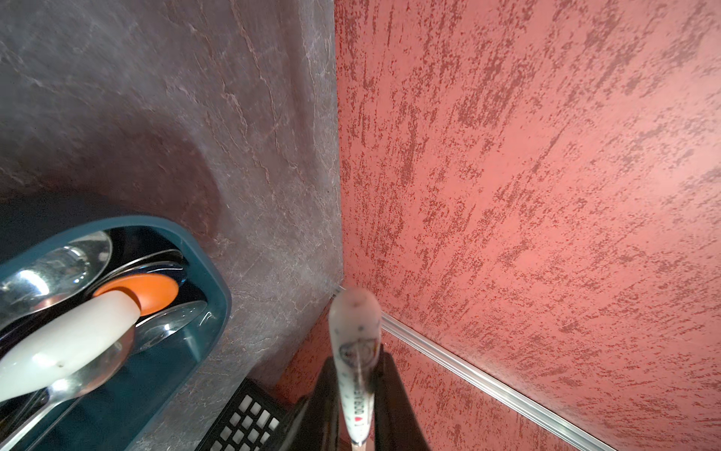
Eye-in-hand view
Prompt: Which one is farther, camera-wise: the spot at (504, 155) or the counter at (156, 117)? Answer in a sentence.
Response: That's the spot at (504, 155).

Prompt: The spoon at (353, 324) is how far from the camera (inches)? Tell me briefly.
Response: Around 3.0 inches.

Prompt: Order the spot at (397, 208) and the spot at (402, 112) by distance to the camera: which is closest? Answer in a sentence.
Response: I'd say the spot at (402, 112).

